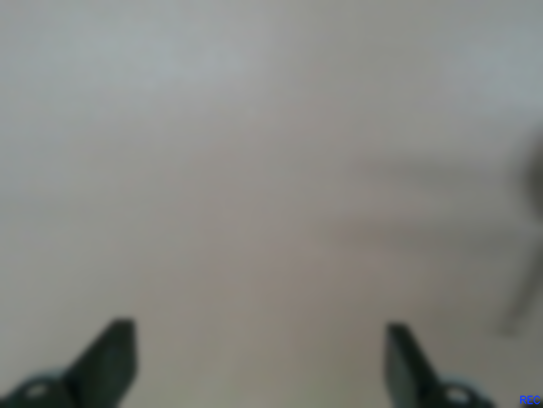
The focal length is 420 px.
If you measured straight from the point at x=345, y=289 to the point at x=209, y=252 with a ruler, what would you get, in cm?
21.6 cm.

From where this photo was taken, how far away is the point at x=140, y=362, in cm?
70.5 cm.

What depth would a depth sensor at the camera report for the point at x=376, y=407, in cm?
69.1 cm.

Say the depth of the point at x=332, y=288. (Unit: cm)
65.0 cm.

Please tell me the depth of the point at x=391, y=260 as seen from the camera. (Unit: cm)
63.3 cm.

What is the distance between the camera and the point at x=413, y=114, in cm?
58.2 cm.

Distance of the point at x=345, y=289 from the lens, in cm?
64.9 cm.

